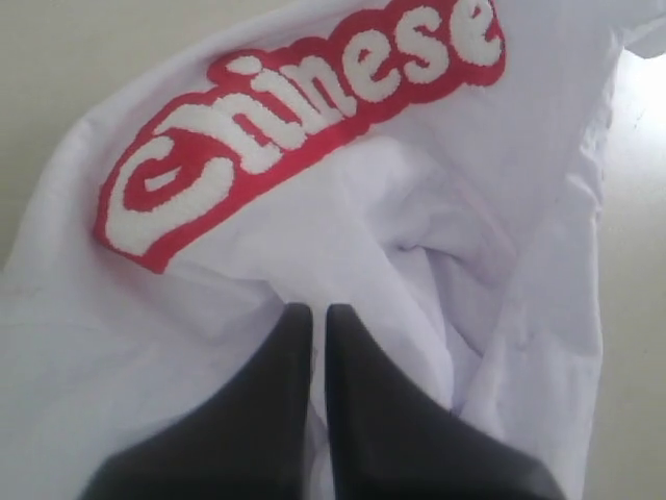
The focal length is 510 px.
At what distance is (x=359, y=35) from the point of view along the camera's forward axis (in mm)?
327

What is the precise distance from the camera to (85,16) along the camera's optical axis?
11.98 inches

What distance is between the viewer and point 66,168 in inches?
9.84

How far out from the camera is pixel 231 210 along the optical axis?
0.213 meters

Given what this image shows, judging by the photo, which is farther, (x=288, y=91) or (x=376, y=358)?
(x=288, y=91)

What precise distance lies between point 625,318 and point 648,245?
7.0 cm

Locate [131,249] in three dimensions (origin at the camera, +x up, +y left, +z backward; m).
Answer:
(-0.010, 0.084, -0.218)

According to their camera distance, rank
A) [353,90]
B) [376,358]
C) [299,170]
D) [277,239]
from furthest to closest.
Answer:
[353,90], [299,170], [277,239], [376,358]

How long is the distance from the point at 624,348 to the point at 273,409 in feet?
1.127

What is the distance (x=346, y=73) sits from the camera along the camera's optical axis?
0.327 metres

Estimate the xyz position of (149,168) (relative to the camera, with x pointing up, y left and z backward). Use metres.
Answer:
(0.027, 0.084, -0.238)

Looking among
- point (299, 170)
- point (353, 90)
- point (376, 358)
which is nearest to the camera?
point (376, 358)

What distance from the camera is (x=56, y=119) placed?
274mm

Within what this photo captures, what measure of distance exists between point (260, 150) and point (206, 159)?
0.029m

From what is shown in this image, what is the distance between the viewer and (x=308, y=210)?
0.212 meters

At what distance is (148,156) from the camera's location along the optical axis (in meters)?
0.244

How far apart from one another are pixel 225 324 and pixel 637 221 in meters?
0.326

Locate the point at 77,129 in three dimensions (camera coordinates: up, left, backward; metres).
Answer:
(0.048, 0.127, -0.258)

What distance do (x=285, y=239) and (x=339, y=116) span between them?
5.26 inches

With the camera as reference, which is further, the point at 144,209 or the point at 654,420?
the point at 654,420

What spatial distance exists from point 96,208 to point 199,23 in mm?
145

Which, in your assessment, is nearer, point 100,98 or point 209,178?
point 209,178

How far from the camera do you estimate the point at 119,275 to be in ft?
0.806
